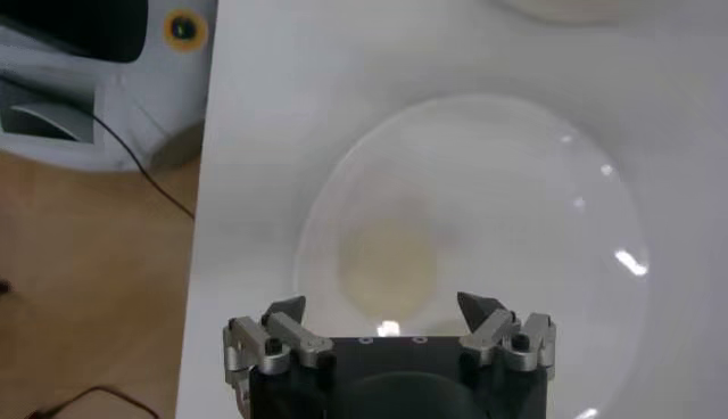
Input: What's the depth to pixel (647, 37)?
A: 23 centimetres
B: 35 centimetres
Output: B
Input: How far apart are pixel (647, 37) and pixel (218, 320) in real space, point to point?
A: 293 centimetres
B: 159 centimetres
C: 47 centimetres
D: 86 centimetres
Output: C
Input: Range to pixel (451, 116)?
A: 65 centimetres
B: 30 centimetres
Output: B
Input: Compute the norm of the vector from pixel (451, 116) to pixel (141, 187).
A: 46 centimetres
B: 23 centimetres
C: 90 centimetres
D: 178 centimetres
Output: C
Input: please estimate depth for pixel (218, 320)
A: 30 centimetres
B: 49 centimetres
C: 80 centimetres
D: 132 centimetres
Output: A
